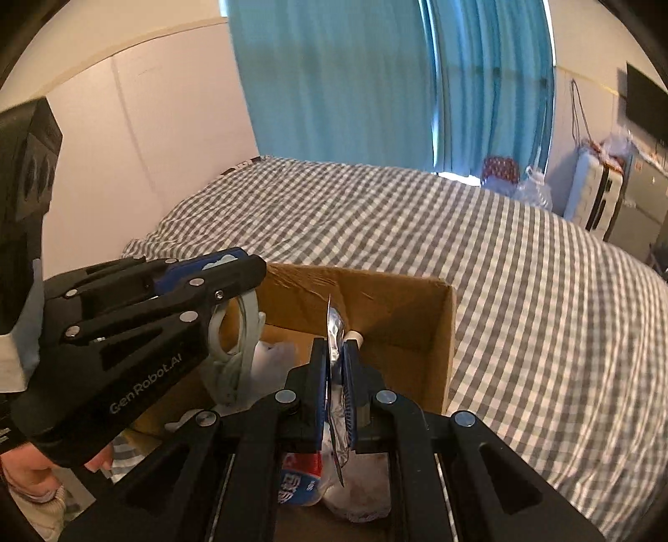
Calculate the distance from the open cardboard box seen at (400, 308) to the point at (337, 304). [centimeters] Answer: I'd say 5.7 centimeters.
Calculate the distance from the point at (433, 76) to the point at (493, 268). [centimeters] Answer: I'd say 194.6 centimeters.
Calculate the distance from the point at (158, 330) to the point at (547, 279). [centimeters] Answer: I'd say 37.6 centimeters.
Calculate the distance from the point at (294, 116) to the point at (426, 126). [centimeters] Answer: I'd say 124.1 centimeters.
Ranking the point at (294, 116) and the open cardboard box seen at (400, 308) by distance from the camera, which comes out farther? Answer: Looks like the point at (294, 116).
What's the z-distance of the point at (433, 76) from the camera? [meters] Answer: Close to 1.377 meters.
